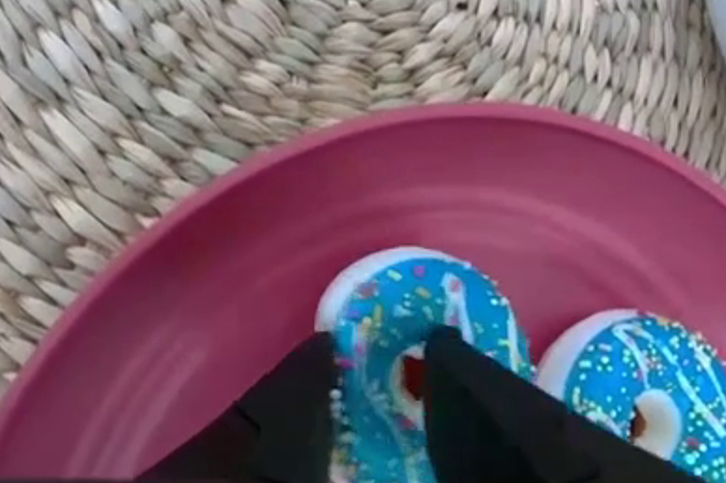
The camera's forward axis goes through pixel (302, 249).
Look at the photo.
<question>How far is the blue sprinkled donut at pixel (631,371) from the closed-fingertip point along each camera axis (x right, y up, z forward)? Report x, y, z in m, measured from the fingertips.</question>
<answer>0.057, -0.006, 0.014</answer>
